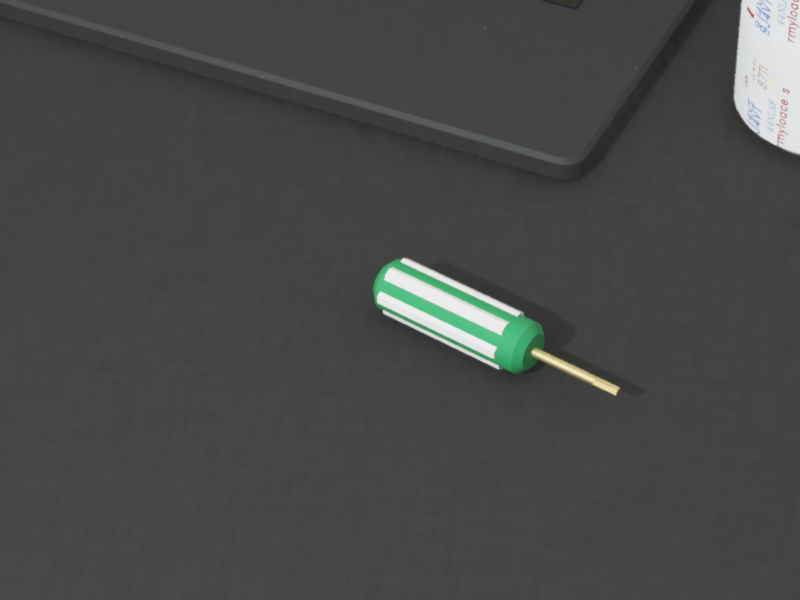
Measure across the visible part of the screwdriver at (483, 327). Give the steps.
Real size ≈ 10.6 cm
Edges: (377, 277), (619, 392)
Size in the image = √((619 − 377)² + (392 − 277)²) = 268 px
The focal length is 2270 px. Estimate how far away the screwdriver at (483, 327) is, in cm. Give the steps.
Distance from the camera = focal length × real size ÷ size in the image = 2270 × 10.6 ÷ 268 = 89.8 cm
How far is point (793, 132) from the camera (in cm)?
92.7
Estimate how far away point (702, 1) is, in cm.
101.8
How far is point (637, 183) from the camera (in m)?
0.931
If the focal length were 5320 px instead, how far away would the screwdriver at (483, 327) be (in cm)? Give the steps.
Distance from the camera = focal length × real size ÷ size in the image = 5320 × 10.6 ÷ 268 = 210.4 cm
